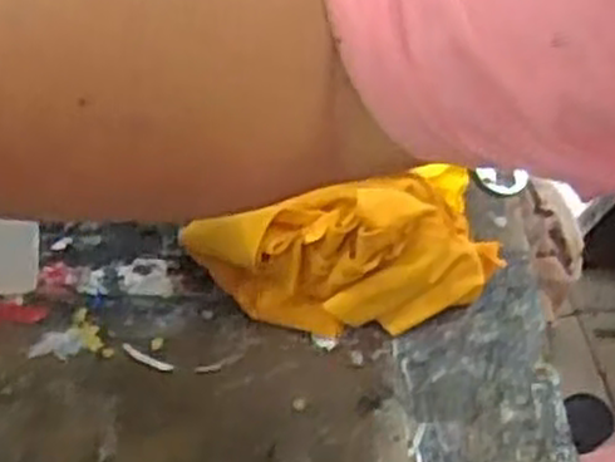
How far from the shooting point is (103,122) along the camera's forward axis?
8.65 inches

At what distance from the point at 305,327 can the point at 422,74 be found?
10.41 inches

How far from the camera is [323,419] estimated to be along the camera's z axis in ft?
1.576

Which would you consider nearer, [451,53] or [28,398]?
[451,53]

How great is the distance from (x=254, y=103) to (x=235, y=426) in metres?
0.255

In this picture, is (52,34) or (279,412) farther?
(279,412)

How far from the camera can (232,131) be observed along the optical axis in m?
0.252

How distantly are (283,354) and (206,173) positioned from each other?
25.8 centimetres

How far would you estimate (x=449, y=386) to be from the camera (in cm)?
49.8

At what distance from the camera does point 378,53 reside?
0.867ft

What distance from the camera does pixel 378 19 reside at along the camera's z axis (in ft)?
0.862

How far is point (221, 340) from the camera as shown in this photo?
19.58 inches

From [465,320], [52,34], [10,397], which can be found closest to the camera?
[52,34]

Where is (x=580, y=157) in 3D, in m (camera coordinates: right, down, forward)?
(0.078, -0.021, 0.278)

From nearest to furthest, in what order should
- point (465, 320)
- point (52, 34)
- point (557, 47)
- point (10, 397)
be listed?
point (52, 34)
point (557, 47)
point (10, 397)
point (465, 320)

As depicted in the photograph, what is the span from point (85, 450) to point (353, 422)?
13.5 centimetres

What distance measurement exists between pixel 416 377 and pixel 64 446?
0.184m

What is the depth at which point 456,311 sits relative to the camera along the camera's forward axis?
0.521 meters

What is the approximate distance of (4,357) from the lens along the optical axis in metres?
0.474

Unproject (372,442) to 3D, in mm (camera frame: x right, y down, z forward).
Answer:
(32, 107, 476)

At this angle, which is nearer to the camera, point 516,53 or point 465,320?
point 516,53

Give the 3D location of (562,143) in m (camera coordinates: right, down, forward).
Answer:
(0.071, -0.024, 0.273)
